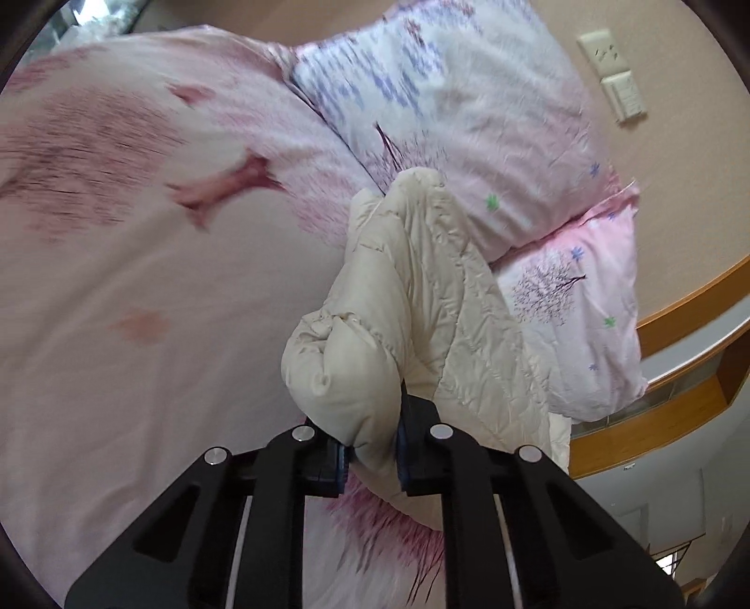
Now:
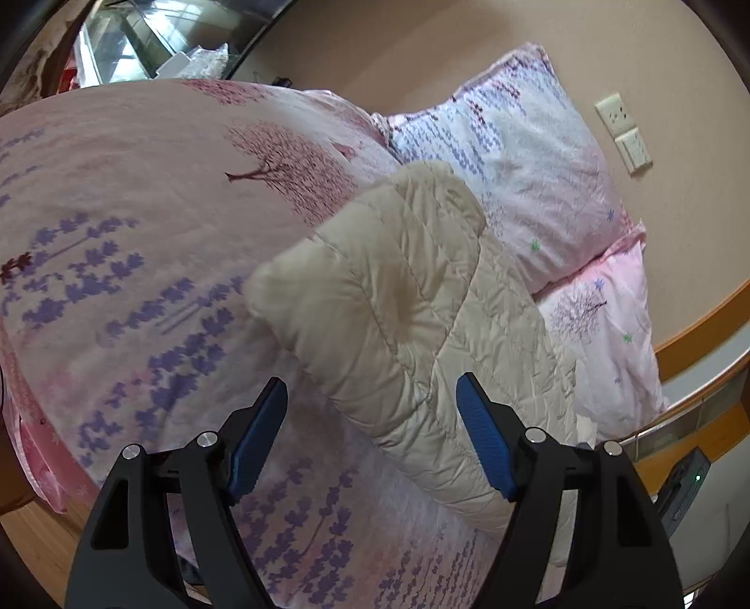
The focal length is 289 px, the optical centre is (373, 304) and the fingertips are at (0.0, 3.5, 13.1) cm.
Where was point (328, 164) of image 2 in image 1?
[139, 122]
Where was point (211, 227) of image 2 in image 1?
out of view
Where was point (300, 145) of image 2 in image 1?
[97, 106]
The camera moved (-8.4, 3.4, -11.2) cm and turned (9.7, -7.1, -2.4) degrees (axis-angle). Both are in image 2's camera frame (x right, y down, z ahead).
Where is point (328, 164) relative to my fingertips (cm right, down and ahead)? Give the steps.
Same point in image 1: (139, 122)
Lens distortion: too large to triangulate
Estimated depth ≈ 24.7 cm
Right of the camera ≈ -4.2 cm
Down from the camera ≈ -13.1 cm
From the fingertips = (right, down, depth) - fingertips = (-4.2, -13.1, 24.7) - (0.0, 3.5, 13.1) = (-4.2, -16.6, 11.6) cm
Would closing now pinch that exact spot? no
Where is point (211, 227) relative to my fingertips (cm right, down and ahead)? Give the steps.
Same point in image 1: out of view, so can't triangulate
Estimated depth ≈ 12.6 cm
Right of the camera ≈ -8.2 cm
Down from the camera ≈ -3.9 cm
From the fingertips = (right, down, depth) - fingertips = (-8.2, -3.9, 12.6) - (0.0, 3.5, 13.1) = (-8.2, -7.4, -0.5) cm
Would closing now pinch that exact spot? no
